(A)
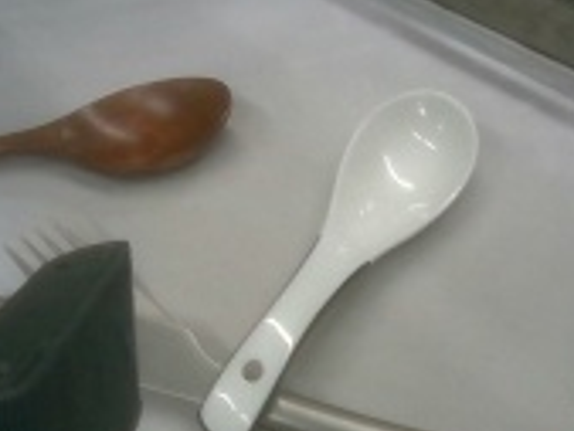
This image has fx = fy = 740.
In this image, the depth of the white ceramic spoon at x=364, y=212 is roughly 9in.
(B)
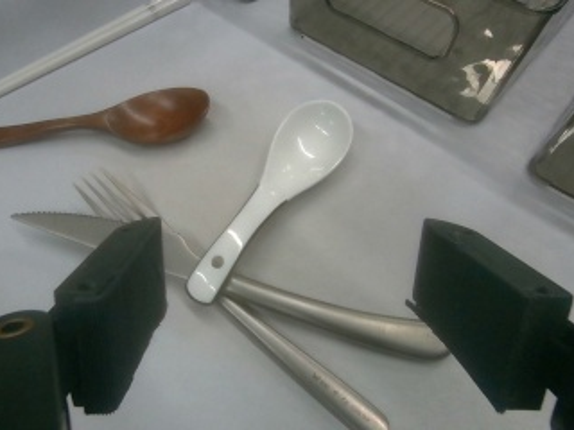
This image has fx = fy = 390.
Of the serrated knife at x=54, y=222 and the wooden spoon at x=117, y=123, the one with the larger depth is the wooden spoon.
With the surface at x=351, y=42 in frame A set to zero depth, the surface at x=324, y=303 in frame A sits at -3in.
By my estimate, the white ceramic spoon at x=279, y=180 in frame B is 8in from the camera.
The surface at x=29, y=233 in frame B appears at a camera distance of 8in.
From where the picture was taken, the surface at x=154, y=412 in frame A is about 9in away.
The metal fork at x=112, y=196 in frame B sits 9in from the camera.
